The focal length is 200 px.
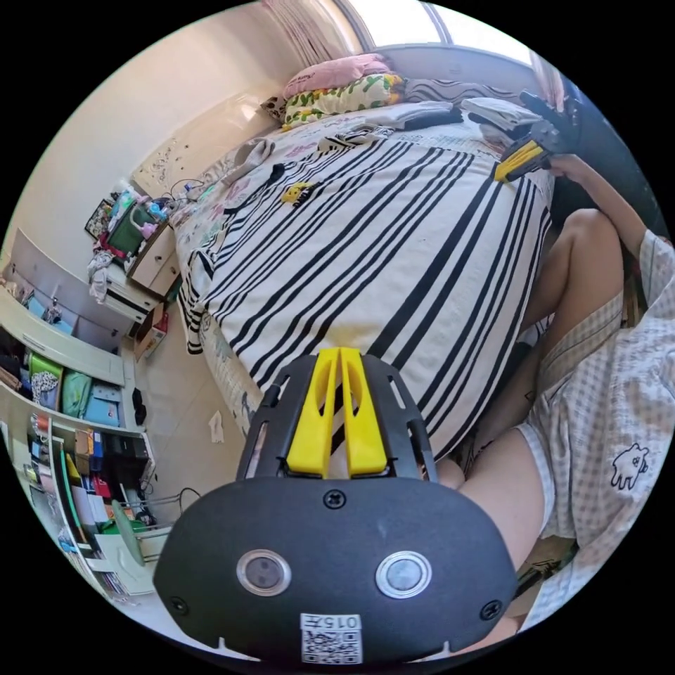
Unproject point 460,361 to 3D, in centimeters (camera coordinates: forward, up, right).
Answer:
(16.6, -1.6, 11.3)

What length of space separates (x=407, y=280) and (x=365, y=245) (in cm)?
8.3

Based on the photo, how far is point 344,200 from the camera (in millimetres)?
291

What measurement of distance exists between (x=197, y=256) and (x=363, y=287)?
388mm

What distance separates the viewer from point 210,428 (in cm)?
80.0

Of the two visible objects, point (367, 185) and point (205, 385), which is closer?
point (367, 185)

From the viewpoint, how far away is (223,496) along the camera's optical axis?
4.2 cm

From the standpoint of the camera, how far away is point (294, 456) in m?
0.06

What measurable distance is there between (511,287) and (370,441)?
9.61 inches

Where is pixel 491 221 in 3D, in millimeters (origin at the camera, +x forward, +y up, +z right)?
(188, 165, 203)

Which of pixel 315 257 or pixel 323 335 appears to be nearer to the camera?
pixel 323 335

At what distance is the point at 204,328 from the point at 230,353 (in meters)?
0.12

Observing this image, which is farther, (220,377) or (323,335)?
(220,377)

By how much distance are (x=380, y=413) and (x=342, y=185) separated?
0.41 m

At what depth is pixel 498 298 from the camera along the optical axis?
0.17 metres

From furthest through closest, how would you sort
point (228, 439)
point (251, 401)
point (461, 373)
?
point (228, 439) → point (251, 401) → point (461, 373)

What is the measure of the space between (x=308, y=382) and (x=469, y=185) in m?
0.38

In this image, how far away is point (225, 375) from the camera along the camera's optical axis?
254 millimetres

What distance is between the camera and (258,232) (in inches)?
13.60

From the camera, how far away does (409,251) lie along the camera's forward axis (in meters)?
0.21

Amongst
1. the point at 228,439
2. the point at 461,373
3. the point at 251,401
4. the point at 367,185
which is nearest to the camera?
the point at 461,373

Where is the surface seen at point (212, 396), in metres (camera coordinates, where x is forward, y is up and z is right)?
(0.857, -0.269, -0.651)

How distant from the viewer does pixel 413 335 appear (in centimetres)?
17.1
